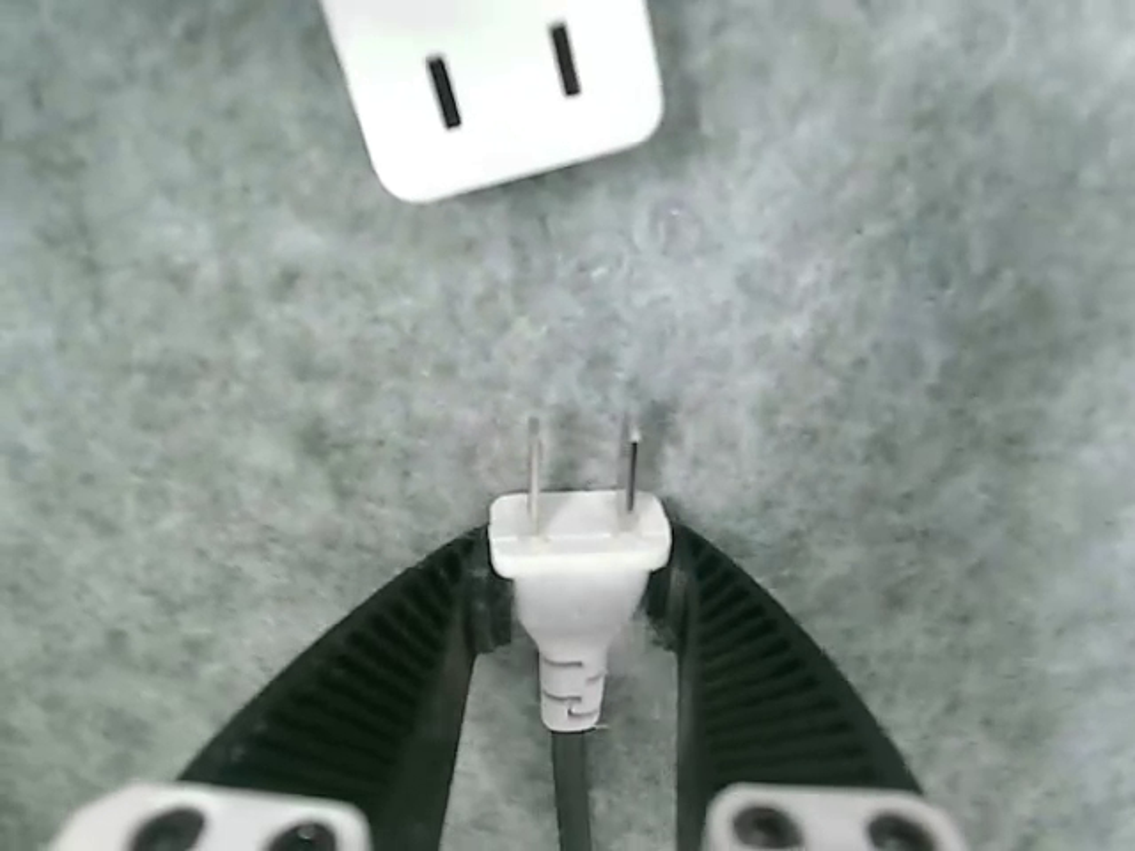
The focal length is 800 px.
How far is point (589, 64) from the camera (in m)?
0.078
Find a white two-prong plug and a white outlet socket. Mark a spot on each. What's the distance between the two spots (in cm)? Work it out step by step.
White two-prong plug: pixel (577, 541), depth: about 10.7 cm
White outlet socket: pixel (499, 73), depth: about 7.7 cm
Offset in the image plane: about 5.0 cm
Depth offset = 10.7 - 7.7 = 3.0 cm
Total distance = sqrt(offset in the image plane^2 + depth offset^2) = sqrt(5.0^2 + 3.0^2) = 5.8 cm
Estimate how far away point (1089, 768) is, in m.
0.143
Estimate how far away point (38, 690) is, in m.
0.122
